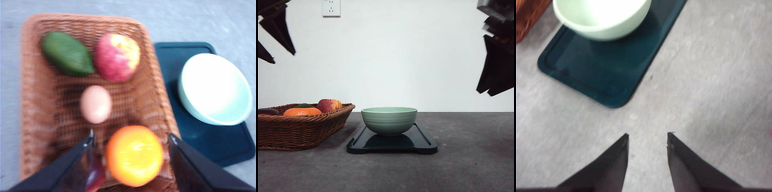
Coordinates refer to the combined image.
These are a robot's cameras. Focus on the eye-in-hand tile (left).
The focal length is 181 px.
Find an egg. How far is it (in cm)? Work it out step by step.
Position in the image: (95, 103)
Edge pixels: (93, 85), (98, 123)
Apparent size = √((98 − 93)² + (123 − 85)²) = 38 px
Actual size ≈ 5.6 cm
Depth = focal length × actual size / apparent size = 181 × 5.6 / 38 = 26.7 cm
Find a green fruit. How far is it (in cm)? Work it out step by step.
Position in the image: (67, 53)
Edge pixels: (58, 68), (78, 40)
Apparent size = √((78 − 58)² + (68 − 40)²) = 34 px
Actual size ≈ 5.1 cm
Depth = focal length × actual size / apparent size = 181 × 5.1 / 34 = 27.1 cm
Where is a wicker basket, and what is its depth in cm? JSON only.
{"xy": [36, 132], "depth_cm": 21.8}
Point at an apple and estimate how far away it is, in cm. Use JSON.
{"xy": [117, 56], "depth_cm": 26.6}
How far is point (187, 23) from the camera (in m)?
0.46
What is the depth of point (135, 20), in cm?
32.5
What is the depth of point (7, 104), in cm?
27.4
